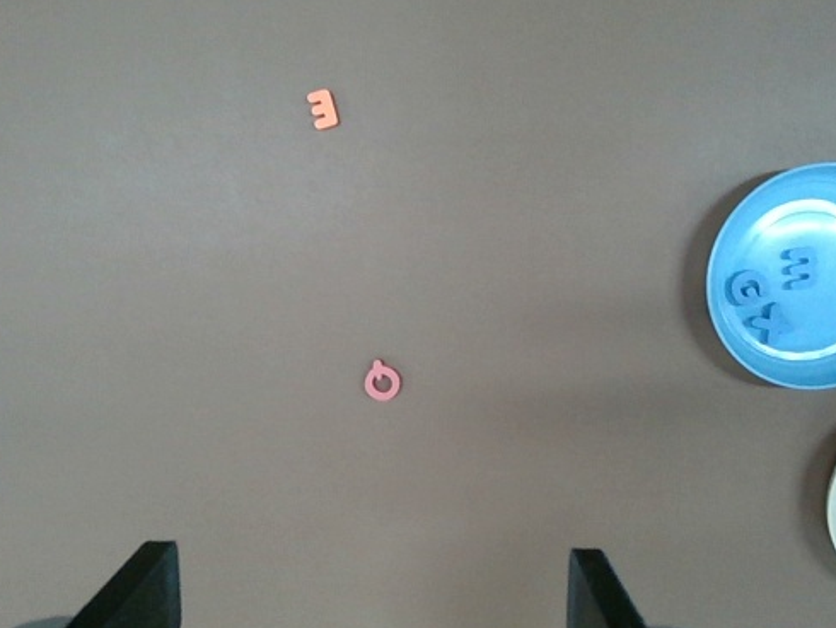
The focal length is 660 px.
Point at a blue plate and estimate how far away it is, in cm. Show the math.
Position in the image: (823, 272)
Opposite edges: (821, 164), (821, 388)
Span in pixels = 388 − 164 = 224 px
Physical span ≈ 19.8 cm
Depth = focal length × physical span / span in pixels = 660 × 19.8 / 224 = 58.3 cm
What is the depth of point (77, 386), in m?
0.637
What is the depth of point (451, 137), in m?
0.590
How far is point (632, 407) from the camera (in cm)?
62.4
